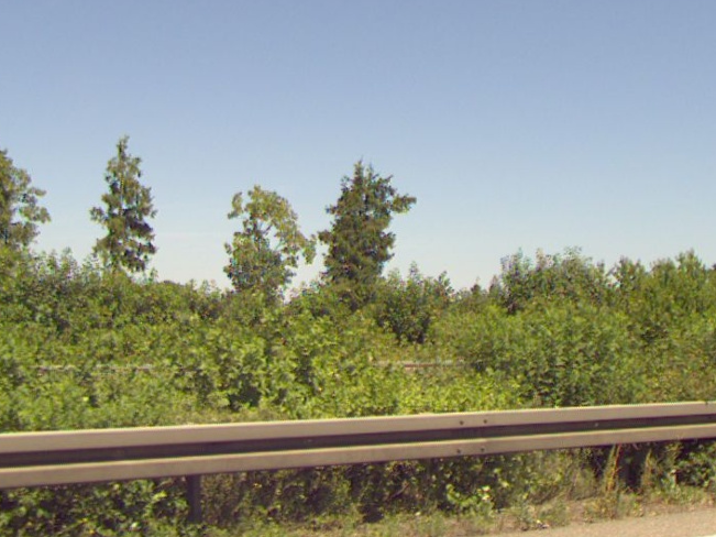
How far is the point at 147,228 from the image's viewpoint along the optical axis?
62.2 m

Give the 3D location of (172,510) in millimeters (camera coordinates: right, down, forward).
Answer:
(-1198, 1491, 6839)

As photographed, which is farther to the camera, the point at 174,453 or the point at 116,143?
the point at 116,143

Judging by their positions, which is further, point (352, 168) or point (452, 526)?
point (352, 168)

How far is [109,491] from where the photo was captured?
6.63m

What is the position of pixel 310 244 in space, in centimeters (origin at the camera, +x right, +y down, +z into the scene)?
(-283, -130, 6244)

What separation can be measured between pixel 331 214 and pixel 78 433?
5604 centimetres

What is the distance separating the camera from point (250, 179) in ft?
206

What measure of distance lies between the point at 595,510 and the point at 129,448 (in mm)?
3441

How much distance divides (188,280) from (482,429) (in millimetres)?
30508

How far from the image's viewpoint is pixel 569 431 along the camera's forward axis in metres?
8.39

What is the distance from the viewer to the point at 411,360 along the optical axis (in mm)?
10350

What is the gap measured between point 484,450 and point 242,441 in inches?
97.9

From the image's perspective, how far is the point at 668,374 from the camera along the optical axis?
34.5ft

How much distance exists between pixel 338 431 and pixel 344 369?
1.42 meters

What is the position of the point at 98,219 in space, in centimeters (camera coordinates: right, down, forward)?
(-1498, -272, 6137)

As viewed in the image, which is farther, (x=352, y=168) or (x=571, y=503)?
(x=352, y=168)

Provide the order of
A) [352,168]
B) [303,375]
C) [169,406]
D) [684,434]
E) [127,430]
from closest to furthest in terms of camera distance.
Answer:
[127,430], [169,406], [303,375], [684,434], [352,168]

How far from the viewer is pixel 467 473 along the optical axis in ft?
26.8

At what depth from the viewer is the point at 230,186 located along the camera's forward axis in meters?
62.6

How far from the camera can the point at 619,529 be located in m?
7.13

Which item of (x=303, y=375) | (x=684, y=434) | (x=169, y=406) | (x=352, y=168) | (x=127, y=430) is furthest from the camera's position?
(x=352, y=168)

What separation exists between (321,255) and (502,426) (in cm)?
5116
